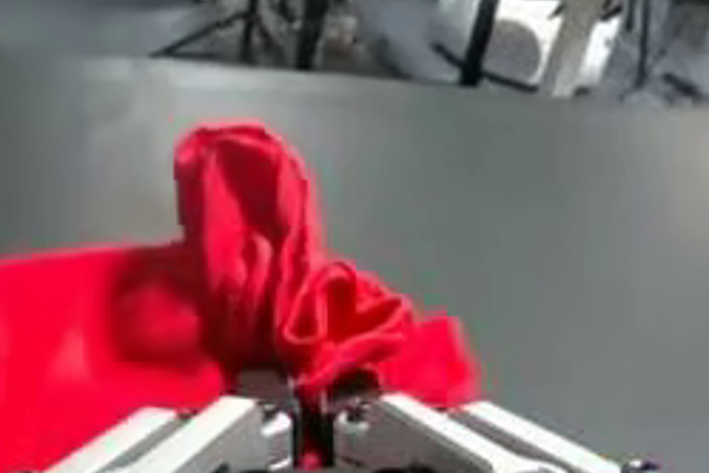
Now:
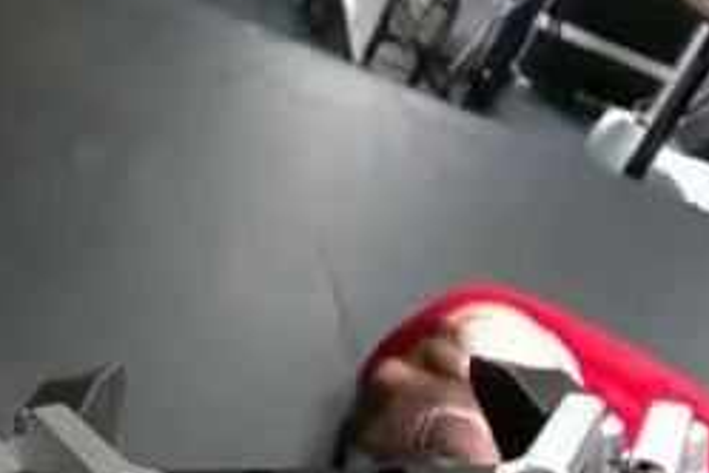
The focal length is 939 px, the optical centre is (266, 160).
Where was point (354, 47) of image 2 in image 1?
out of view
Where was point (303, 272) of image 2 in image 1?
out of view
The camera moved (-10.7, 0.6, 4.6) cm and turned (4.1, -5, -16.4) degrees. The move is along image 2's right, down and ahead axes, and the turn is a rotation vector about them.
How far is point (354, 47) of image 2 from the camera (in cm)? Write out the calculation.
Match in image 1: out of view, so can't triangulate
Estimated depth ≈ 317.9 cm
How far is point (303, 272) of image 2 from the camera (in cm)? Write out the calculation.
Match in image 1: out of view, so can't triangulate
Estimated depth ≈ 35.0 cm
